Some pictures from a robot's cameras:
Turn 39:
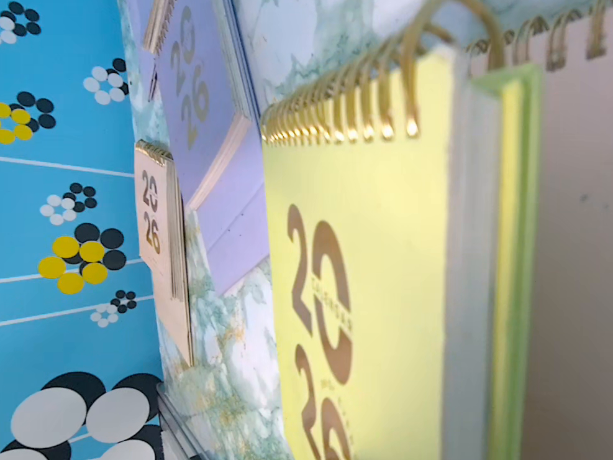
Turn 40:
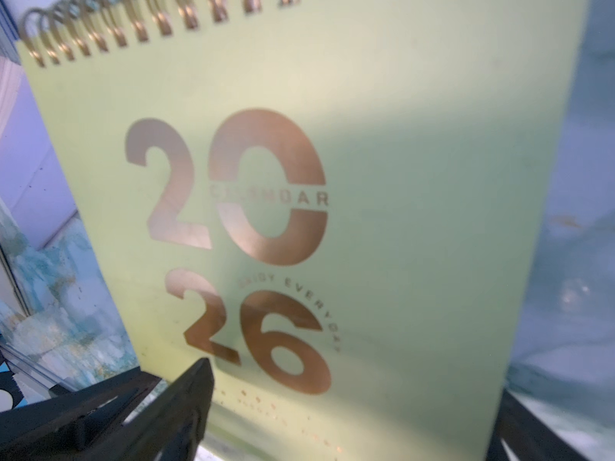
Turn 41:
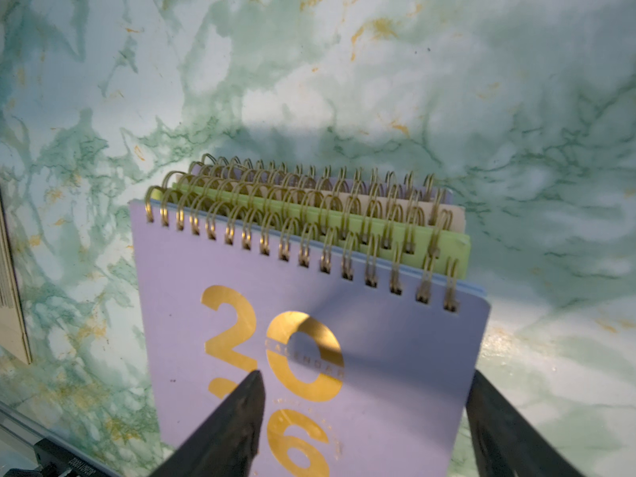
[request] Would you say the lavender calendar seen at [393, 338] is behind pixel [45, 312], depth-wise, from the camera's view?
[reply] nope
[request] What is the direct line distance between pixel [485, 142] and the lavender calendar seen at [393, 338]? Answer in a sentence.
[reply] The segment joining pixel [485, 142] and the lavender calendar seen at [393, 338] has a length of 8.7 centimetres.
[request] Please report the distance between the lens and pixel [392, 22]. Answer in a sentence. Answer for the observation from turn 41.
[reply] Pixel [392, 22] lies at roughly 11.6 centimetres from the camera.
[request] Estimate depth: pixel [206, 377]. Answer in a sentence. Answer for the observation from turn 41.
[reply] From the lens, pixel [206, 377] is about 13.8 centimetres away.
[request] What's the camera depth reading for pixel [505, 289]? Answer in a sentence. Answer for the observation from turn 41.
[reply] Relative to the camera, pixel [505, 289] sits at a depth of 11.2 centimetres.
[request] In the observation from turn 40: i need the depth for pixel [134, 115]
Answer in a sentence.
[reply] The distance from the camera to pixel [134, 115] is 7.8 centimetres.
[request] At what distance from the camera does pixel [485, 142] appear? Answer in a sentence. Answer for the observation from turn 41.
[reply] Seen from the camera, pixel [485, 142] lies at a depth of 10.6 centimetres.
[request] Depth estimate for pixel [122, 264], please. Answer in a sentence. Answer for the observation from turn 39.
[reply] Pixel [122, 264] is at a depth of 68.5 centimetres.
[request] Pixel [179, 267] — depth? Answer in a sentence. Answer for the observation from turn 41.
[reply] From the look of it, pixel [179, 267] is 12.8 centimetres from the camera.
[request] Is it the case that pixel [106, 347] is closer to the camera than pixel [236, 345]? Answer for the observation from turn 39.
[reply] nope
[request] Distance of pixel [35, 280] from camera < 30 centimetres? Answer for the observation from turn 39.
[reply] nope
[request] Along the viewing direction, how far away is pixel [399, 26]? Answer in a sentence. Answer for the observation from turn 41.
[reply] The scene depth at pixel [399, 26] is 11.5 centimetres.
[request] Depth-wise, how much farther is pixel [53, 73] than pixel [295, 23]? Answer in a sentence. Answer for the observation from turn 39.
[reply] Seen from the camera, pixel [53, 73] lies further off than pixel [295, 23] by about 41.8 centimetres.
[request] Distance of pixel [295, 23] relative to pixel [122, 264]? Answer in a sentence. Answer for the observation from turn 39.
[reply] The real-world distance between pixel [122, 264] and pixel [295, 23] is approximately 54.5 centimetres.
